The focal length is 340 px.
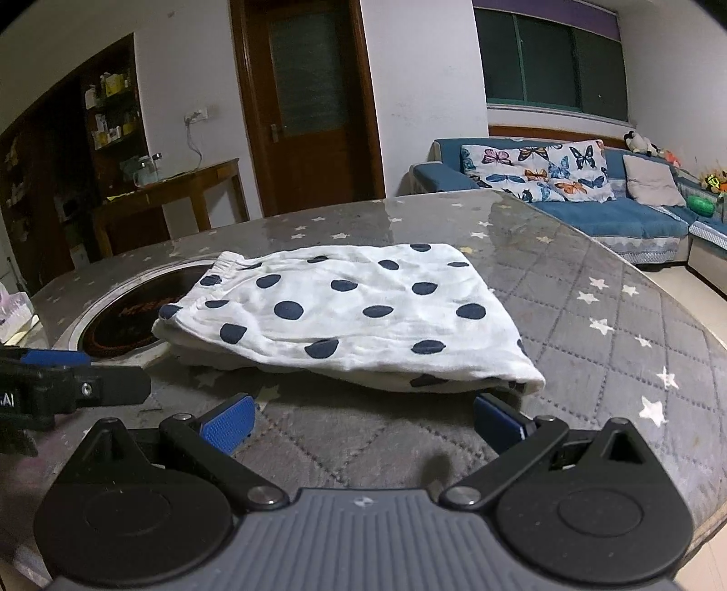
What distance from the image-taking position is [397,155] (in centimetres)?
208.1

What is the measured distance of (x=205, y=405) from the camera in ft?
0.68

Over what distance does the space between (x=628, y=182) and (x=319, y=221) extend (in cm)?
264.4

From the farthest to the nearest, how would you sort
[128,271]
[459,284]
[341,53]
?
1. [341,53]
2. [128,271]
3. [459,284]

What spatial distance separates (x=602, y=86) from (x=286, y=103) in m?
3.09

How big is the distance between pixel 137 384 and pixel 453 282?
0.742 ft

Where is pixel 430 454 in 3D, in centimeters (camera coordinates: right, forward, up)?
(3.4, 15.9, -7.2)

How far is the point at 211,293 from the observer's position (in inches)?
10.11

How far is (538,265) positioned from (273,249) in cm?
34.7

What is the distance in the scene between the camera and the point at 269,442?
0.18 metres

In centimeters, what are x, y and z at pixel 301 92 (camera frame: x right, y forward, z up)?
(-45.0, 203.5, 161.8)

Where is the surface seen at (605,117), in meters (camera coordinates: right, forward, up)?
(2.454, 2.303, 2.001)

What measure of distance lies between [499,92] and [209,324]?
3.22 metres

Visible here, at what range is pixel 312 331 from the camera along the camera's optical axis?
0.715ft

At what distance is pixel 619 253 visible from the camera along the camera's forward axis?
4.880 ft

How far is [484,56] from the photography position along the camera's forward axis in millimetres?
2184

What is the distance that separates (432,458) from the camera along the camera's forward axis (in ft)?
0.51

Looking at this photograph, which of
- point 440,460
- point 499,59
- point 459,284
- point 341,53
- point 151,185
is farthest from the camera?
point 499,59

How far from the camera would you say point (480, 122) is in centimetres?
194.5

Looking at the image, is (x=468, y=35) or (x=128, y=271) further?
(x=468, y=35)

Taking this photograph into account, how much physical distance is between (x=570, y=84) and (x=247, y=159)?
3057 millimetres

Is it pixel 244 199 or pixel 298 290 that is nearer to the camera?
pixel 298 290

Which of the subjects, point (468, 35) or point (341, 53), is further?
point (341, 53)
